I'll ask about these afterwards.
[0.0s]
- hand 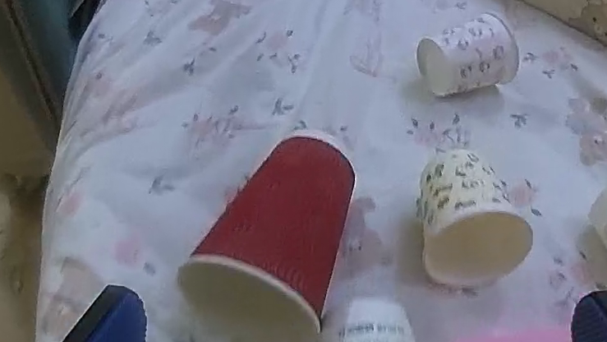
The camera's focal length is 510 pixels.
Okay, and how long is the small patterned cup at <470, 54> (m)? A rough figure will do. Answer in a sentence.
I'd put the small patterned cup at <470, 54> at 0.09 m.
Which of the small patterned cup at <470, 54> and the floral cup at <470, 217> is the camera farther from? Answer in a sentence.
I'd go with the small patterned cup.
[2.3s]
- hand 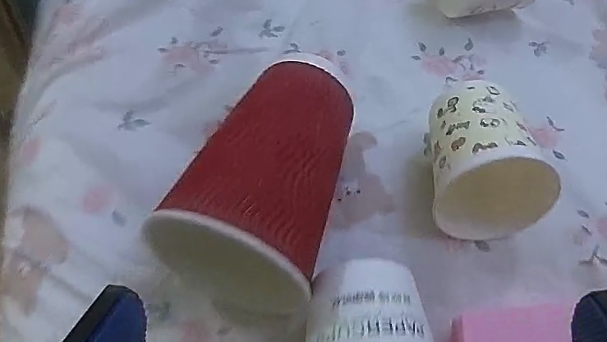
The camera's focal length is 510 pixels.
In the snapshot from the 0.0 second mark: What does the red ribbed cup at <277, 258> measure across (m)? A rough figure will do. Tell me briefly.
roughly 0.07 m
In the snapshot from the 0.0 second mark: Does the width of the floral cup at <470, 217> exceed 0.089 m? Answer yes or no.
No.
